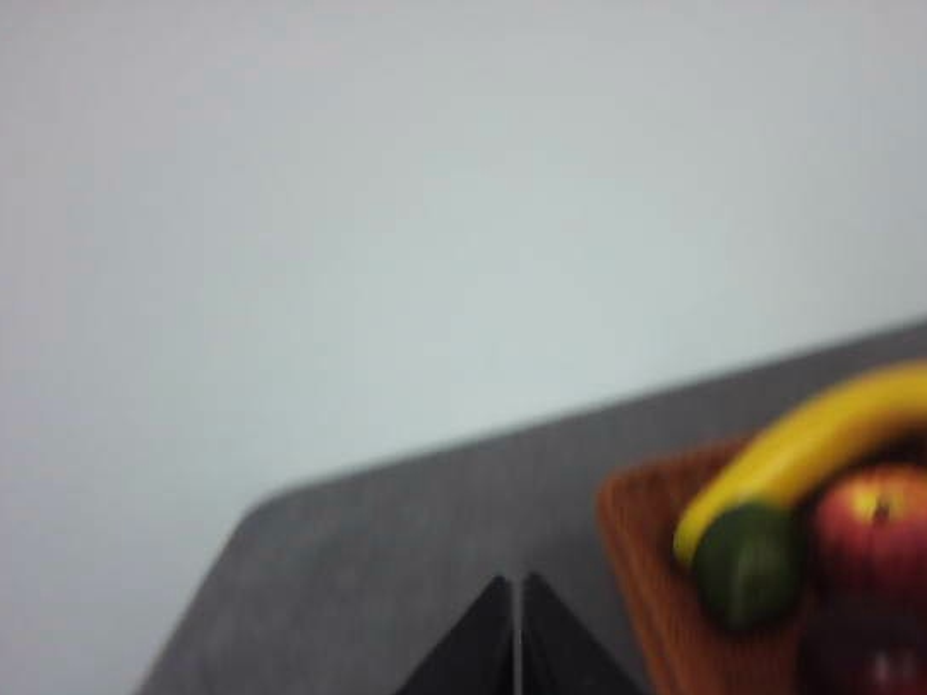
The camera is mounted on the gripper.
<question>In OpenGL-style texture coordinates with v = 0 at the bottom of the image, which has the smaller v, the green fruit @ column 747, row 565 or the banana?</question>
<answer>the green fruit</answer>
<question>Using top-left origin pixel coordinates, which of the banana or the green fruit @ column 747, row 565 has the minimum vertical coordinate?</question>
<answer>the banana</answer>
